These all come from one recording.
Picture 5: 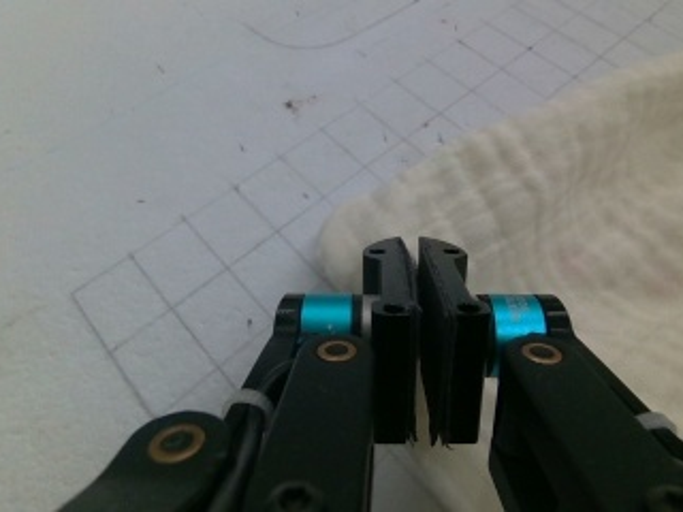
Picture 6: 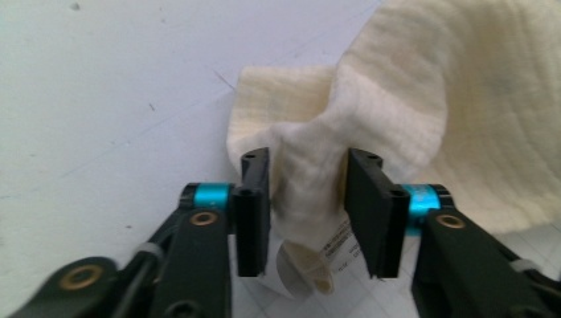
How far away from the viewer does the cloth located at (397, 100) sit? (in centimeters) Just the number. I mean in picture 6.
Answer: 12.6
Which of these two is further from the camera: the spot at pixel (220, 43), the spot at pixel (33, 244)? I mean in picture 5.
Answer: spot at pixel (220, 43)
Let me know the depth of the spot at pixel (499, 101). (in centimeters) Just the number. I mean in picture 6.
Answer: 11.7
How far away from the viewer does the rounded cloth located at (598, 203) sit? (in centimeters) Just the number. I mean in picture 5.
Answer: 15.1
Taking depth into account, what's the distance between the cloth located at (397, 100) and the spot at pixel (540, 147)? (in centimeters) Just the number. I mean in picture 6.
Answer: 5.9
